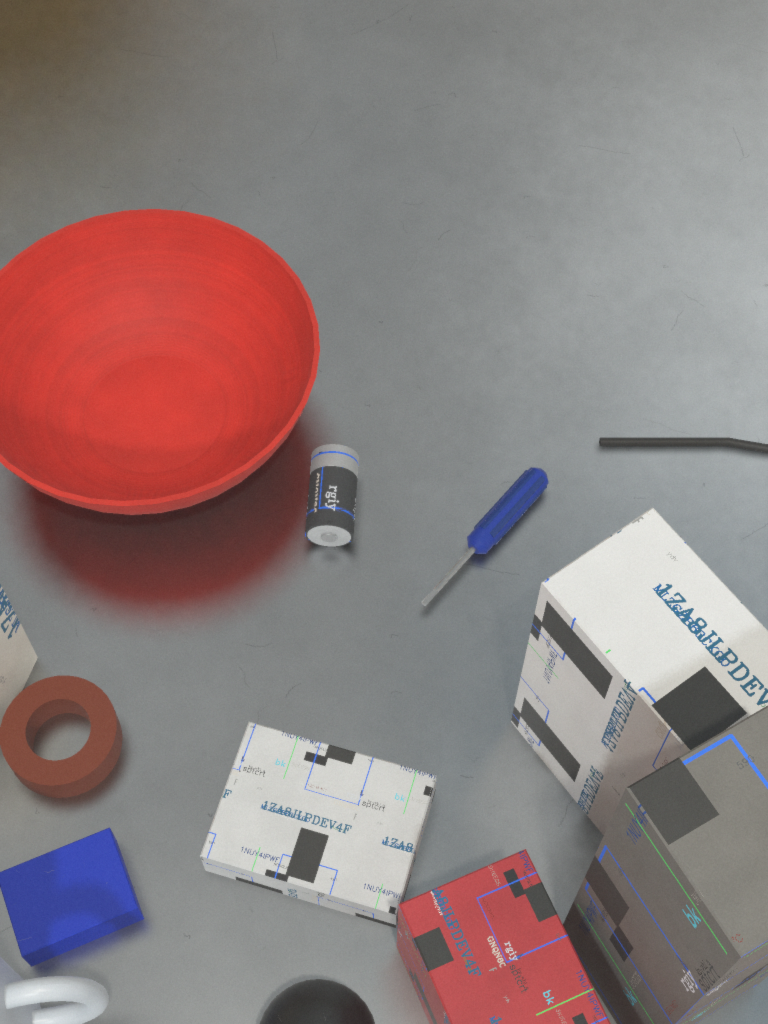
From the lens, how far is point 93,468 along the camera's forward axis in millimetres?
808

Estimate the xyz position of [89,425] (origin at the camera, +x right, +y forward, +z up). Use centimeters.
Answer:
(-16.6, 82.4, 4.9)

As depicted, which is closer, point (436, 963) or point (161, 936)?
point (436, 963)

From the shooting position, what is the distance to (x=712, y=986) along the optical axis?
0.520 m

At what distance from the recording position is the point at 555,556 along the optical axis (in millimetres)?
790

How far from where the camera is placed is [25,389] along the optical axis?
2.670 ft

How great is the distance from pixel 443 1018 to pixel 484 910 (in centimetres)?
4.8

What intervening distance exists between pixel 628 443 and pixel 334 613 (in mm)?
193

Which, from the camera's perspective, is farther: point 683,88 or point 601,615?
point 683,88

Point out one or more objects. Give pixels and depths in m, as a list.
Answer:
- box (320,823): 0.690 m
- screwdriver (499,519): 0.785 m

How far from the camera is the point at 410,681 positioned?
754 mm

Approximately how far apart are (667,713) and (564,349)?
33.0cm

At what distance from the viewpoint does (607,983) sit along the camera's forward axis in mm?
654

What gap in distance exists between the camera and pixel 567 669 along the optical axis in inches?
24.93

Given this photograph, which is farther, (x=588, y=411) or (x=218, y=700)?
(x=588, y=411)

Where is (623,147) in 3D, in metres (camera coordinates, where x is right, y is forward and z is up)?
(0.152, 0.932, 0.232)

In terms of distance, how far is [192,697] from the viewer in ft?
2.459

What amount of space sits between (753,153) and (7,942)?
642 millimetres
